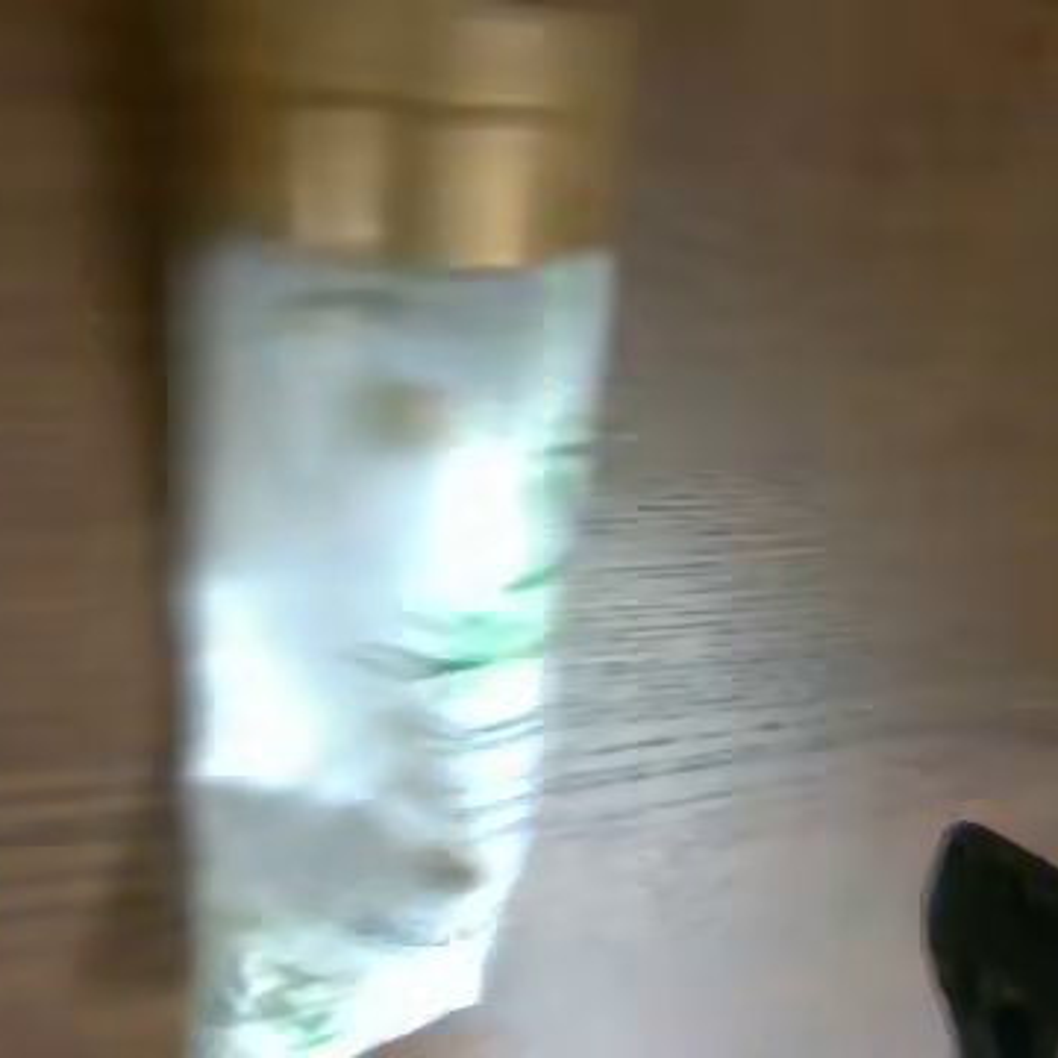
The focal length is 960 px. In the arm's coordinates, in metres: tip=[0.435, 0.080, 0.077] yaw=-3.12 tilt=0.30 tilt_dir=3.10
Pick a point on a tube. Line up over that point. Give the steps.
Tube: pixel (377, 621)
Going straight down, the gripper lands at: (302, 523)
Offset right in the image ≈ 0.013 m
Offset up in the image ≈ -0.022 m
Image right, in the arm's axes = (cos(yaw), sin(yaw)) = (cos(-3.12), sin(-3.12)) = (-1.000, -0.022)
Image up, in the arm's axes = (-sin(yaw), cos(yaw)) = (0.022, -1.000)
Move = offset right × image right + offset up × image up = 0.013 × (-1.000, -0.022) + (-0.022) × (0.022, -1.000) = (-0.013, 0.022) m
Target = tip + move = (0.435, 0.080) + (-0.013, 0.022) = (0.422, 0.102) m
Length of the move = √((-0.013)² + 0.022²) = 0.026 m
Lined up to begin with (within 0.02 m)? 0.026 ≥ 0.02, so no
